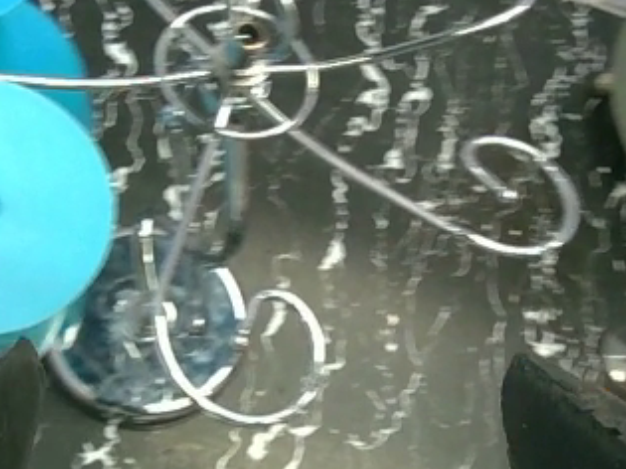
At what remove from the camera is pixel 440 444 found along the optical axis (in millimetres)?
583

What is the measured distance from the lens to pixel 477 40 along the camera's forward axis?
2.467 ft

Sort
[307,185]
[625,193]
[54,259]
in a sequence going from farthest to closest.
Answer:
[625,193] > [307,185] > [54,259]

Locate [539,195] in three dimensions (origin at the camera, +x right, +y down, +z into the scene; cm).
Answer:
(20.0, -3.4, 70.1)

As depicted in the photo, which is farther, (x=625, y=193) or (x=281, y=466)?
(x=625, y=193)

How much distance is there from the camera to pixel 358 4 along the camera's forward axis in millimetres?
728

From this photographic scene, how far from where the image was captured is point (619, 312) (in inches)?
26.60

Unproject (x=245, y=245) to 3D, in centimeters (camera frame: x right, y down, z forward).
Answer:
(-5.2, 0.9, 60.0)

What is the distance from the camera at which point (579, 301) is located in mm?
670

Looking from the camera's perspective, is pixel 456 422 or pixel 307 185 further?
pixel 307 185

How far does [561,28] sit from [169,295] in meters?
0.49

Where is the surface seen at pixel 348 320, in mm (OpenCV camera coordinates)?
(27, 67, 601)

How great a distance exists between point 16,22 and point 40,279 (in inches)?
6.31

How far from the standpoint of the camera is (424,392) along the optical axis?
596 mm

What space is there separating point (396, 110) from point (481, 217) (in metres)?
0.12

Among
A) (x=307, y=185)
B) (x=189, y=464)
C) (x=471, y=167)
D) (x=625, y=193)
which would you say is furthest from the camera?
(x=625, y=193)

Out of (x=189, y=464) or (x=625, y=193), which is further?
(x=625, y=193)

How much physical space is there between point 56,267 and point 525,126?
0.58m

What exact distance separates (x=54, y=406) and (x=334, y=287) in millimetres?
226

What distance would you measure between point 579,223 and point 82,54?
0.45m

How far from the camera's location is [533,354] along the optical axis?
2.088ft

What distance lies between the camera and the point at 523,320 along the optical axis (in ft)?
2.12

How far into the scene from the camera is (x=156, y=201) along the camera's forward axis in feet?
1.95
